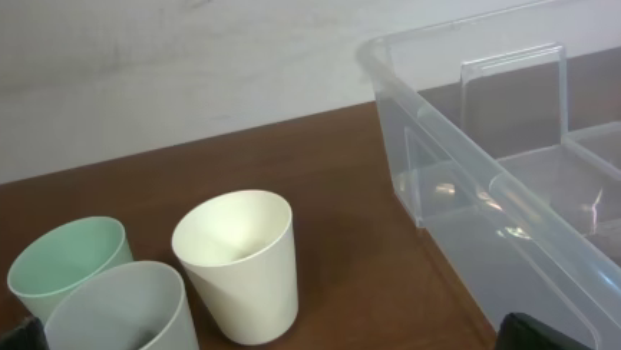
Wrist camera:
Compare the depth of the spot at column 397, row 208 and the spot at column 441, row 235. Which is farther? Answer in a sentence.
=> My answer is the spot at column 397, row 208.
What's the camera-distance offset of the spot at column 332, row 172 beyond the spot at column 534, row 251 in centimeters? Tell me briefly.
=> Around 28.2 centimetres deeper.
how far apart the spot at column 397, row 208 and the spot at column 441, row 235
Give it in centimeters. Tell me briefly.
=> Around 6.7 centimetres.
